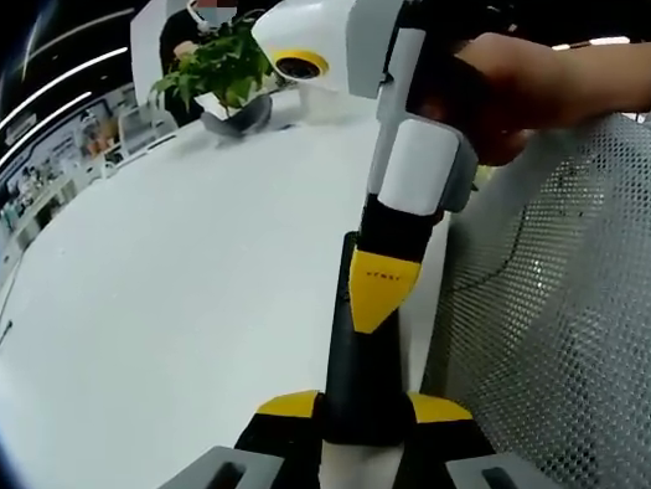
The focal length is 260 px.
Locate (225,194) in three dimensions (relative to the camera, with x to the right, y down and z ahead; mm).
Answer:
(-133, -66, 324)

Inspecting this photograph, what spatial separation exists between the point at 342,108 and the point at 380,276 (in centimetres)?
73.4

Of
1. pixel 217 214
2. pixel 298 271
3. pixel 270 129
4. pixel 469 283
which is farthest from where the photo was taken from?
pixel 270 129

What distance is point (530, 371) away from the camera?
87 millimetres

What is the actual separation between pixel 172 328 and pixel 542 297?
0.797 feet

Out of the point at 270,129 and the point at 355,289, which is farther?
the point at 270,129

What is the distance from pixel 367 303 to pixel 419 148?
0.214 feet

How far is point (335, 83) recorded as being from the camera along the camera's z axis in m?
0.12

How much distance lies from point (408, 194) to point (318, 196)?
0.21 meters

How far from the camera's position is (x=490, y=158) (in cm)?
10.3

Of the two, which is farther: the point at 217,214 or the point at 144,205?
the point at 144,205

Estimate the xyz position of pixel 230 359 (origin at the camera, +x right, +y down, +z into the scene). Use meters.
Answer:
(-0.062, 0.070, 0.146)

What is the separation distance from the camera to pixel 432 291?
168mm

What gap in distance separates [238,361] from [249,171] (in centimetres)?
29.6

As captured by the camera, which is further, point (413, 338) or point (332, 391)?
point (413, 338)

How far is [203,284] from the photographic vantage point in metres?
0.20

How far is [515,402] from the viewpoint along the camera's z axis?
3.37 inches

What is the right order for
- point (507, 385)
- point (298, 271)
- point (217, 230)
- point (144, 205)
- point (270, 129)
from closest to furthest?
point (507, 385)
point (298, 271)
point (217, 230)
point (144, 205)
point (270, 129)

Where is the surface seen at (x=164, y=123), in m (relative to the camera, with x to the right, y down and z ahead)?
(-1.700, -1.241, 2.115)

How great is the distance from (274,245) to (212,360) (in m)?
0.11

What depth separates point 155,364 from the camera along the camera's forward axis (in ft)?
0.47

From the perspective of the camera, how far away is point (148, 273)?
0.22 metres

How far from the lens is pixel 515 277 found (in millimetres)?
125
